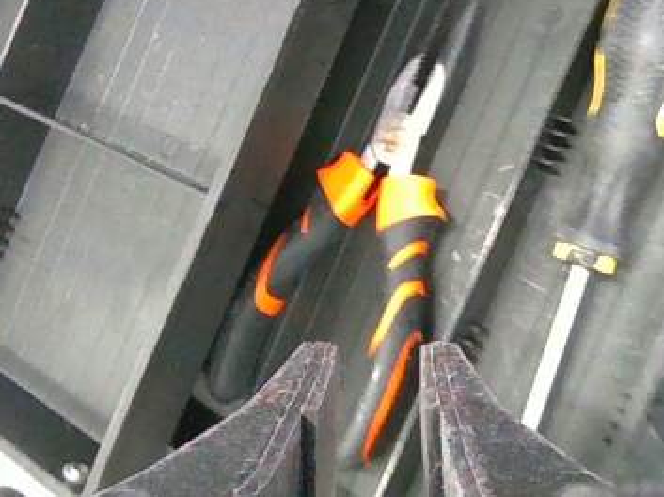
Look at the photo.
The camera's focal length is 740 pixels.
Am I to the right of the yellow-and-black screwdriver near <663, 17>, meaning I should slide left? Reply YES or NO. NO
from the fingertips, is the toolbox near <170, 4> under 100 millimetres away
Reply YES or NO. NO
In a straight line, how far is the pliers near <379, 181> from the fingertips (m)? About 0.103 metres.
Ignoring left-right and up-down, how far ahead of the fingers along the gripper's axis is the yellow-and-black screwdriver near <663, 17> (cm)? 9.7 centimetres or so.
